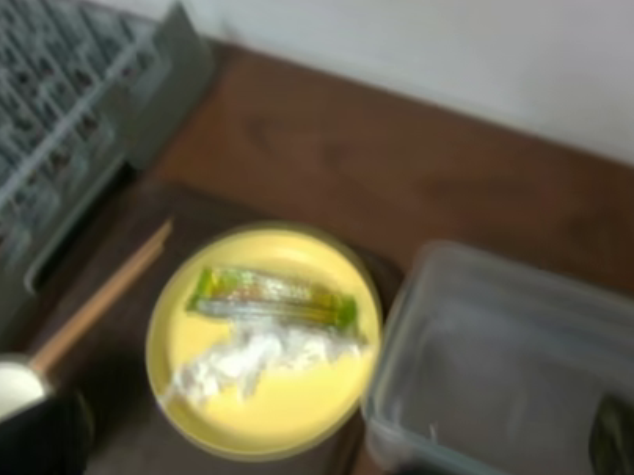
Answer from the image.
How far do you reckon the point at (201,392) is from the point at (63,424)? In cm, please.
I get 33.3 cm.
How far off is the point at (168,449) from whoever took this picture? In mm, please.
Estimated at 388 mm.
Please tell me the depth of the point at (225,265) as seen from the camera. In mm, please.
That's 448 mm.
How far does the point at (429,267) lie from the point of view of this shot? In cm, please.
That's 34.2 cm.
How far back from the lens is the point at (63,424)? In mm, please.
Close to 86 mm.
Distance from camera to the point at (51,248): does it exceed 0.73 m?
no
